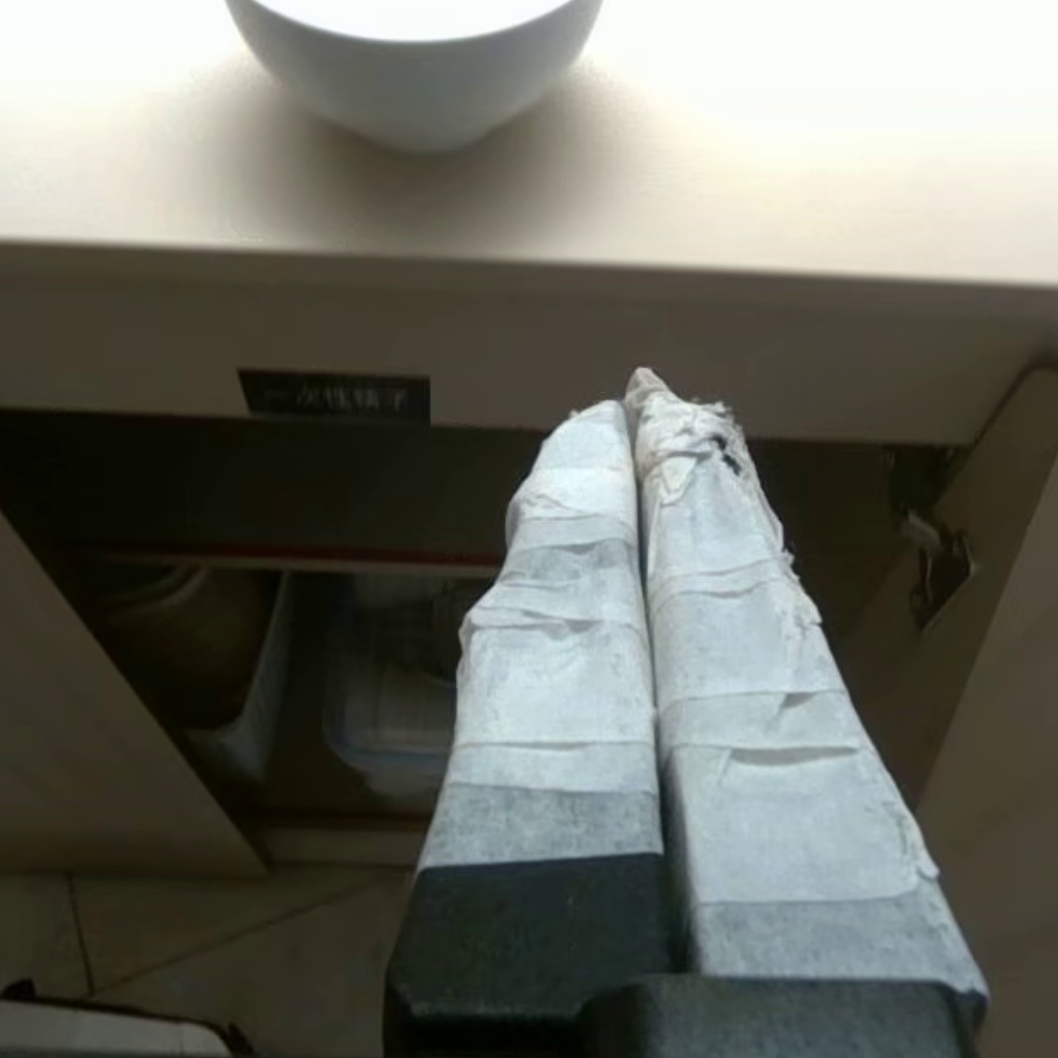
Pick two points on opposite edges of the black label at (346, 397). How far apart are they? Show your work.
Physical size: about 7.0 cm
Endpoints: (244, 393), (430, 401)
Size in pixels = sqrt((430 - 244)^2 + (401 - 393)^2) = 186 px
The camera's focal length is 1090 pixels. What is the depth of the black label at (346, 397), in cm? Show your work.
Distance = focal length * physical size / size in pixels = 1090 * 7.0 / 186 = 41.0 cm
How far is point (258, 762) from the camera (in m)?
1.055
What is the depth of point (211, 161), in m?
0.331
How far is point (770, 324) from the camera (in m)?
0.353
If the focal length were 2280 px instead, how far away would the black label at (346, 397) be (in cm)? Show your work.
Distance = focal length * physical size / size in pixels = 2280 * 7.0 / 186 = 85.8 cm
